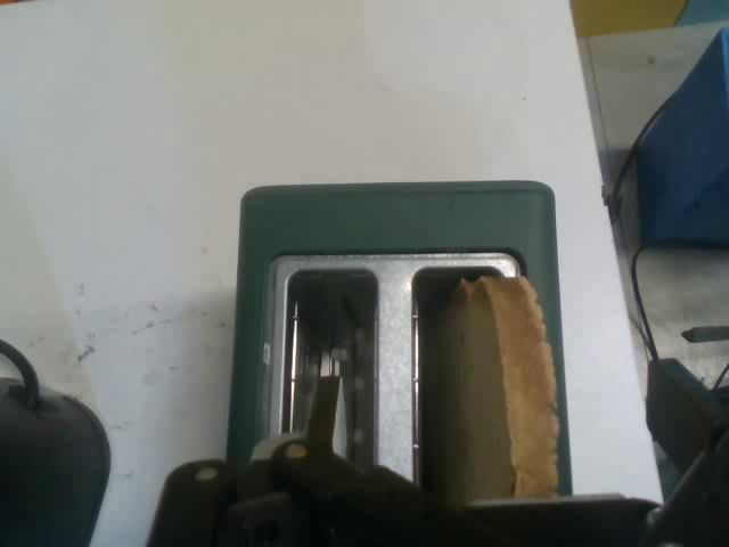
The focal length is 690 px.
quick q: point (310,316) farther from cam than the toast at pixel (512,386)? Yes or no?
yes
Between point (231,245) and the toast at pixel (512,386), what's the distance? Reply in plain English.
Just about 10.9 in.
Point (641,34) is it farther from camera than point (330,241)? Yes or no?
yes
